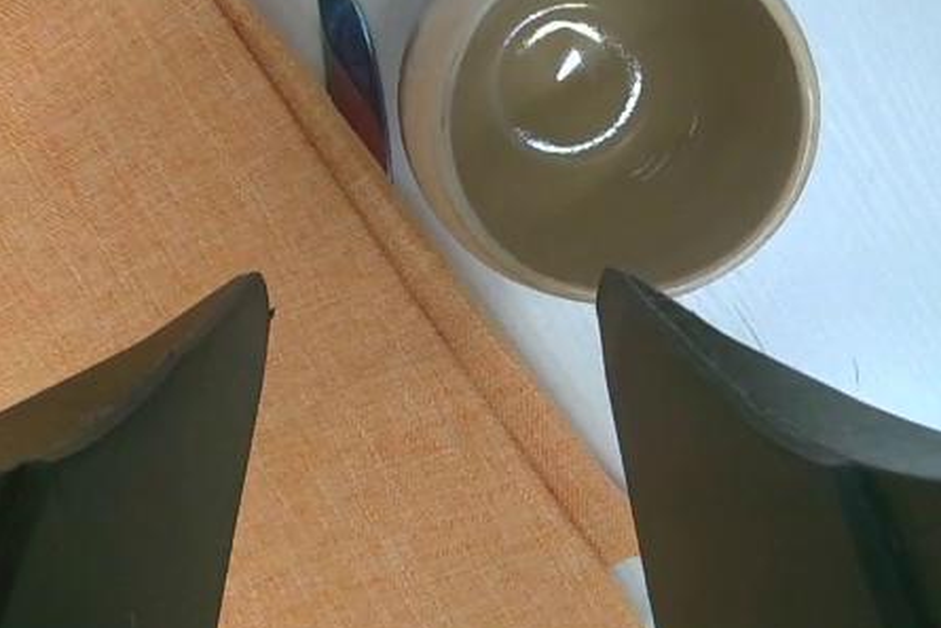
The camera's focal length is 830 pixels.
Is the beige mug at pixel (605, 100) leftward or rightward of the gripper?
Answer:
right
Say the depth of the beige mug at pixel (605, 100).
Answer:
approximately 0.256 m
